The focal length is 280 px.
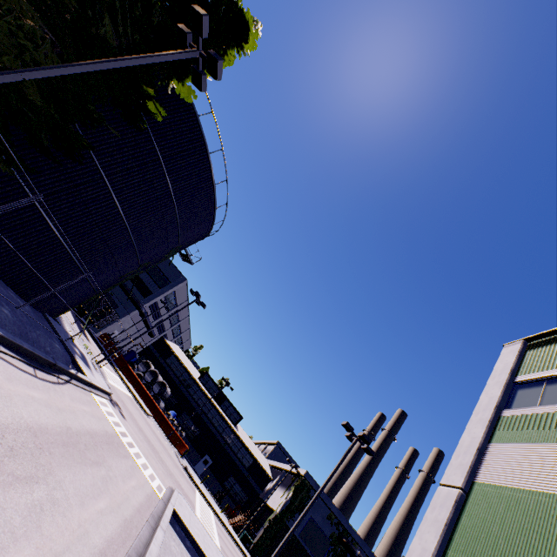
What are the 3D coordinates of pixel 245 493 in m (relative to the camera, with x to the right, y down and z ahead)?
(-4.97, 32.77, 42.38)

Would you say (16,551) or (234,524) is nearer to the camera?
(16,551)

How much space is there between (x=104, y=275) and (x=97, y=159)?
7.15 meters

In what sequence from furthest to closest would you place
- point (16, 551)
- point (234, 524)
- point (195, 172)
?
point (234, 524) > point (195, 172) > point (16, 551)

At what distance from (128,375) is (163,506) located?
1178 inches

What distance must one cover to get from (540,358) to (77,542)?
50.8ft

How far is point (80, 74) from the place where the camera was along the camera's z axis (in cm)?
913

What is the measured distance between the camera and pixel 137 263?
62.4 feet

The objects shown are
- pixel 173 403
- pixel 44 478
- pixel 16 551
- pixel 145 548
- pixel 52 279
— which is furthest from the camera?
pixel 173 403

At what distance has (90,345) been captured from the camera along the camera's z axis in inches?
1125

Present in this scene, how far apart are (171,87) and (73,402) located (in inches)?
593

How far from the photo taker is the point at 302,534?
34594 millimetres

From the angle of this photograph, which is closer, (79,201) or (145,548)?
(145,548)

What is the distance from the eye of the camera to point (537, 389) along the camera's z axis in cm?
999

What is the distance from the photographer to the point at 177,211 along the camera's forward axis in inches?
709

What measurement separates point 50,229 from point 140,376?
3586 centimetres

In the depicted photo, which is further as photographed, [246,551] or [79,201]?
[246,551]

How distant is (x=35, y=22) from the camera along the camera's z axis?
9031mm

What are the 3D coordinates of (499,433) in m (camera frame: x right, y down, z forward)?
(7.54, 5.31, 9.52)

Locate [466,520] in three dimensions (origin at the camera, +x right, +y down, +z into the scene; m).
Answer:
(5.34, 6.90, 7.93)

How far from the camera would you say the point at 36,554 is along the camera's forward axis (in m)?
4.45

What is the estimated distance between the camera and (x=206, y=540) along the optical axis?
15.4m

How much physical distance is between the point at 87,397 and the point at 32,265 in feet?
23.0
